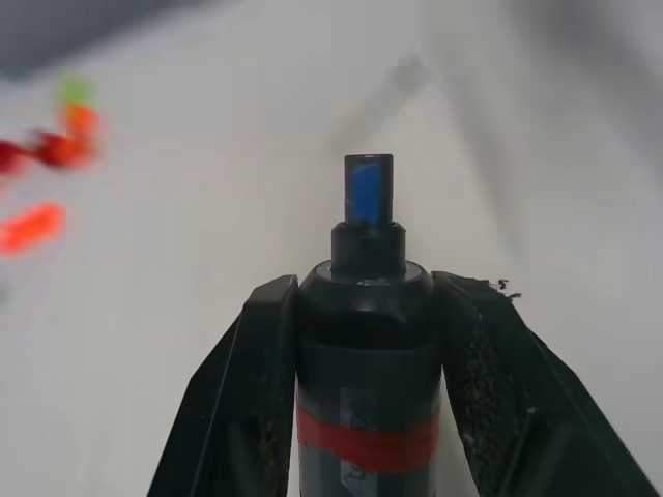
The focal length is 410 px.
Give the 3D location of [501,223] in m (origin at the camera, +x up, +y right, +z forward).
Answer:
(0.016, 0.092, 0.220)

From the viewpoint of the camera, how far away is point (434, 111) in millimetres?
278

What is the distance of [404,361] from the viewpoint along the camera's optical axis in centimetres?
8.3

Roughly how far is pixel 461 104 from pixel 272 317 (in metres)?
0.246

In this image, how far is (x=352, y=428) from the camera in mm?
86

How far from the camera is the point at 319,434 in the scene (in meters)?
0.091

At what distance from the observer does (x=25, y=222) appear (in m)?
0.396

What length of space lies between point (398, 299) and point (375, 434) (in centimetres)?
2.9

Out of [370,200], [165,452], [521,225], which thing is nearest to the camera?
[165,452]

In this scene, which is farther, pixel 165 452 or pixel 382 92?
pixel 382 92

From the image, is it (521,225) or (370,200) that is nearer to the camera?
(370,200)

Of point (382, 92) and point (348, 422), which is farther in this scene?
point (382, 92)

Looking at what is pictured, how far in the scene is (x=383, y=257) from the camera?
0.086 metres

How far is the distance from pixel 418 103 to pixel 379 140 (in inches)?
1.54

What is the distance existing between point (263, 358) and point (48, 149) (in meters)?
0.487

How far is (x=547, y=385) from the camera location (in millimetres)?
61

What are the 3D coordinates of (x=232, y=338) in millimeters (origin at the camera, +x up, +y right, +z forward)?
(-15, -18, 74)

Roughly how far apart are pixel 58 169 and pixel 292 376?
0.441 meters

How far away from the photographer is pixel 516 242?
0.212 metres

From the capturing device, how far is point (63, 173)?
408 millimetres

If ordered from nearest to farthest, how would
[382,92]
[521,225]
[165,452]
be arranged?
1. [165,452]
2. [521,225]
3. [382,92]

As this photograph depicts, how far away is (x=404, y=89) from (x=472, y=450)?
0.273 meters

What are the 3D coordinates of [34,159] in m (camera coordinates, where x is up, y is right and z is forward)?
(0.100, -0.320, 0.436)
